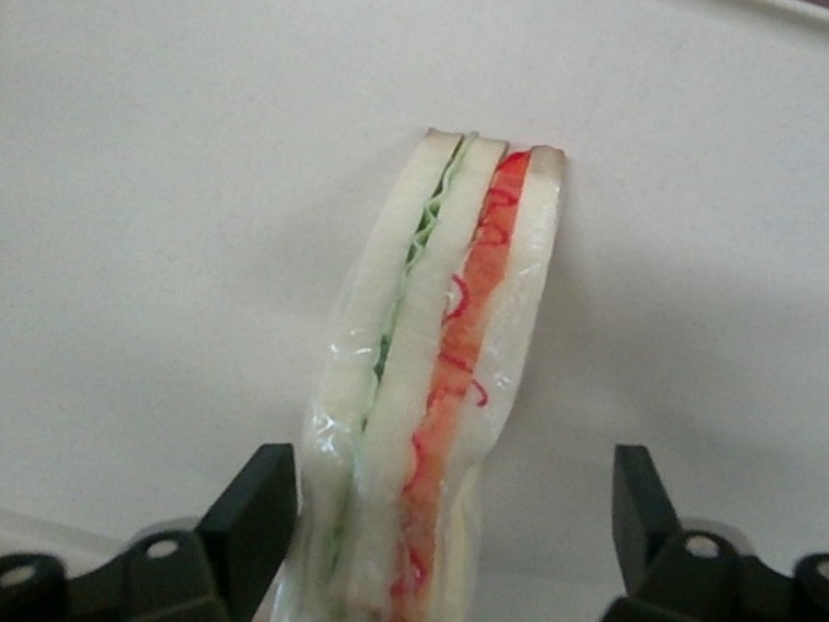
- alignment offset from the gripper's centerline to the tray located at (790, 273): 4.2 inches to the right, 1.3 inches up
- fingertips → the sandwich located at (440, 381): 0.8 inches
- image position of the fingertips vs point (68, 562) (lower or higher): higher
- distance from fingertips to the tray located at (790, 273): 5.2 inches
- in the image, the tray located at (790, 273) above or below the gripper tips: above
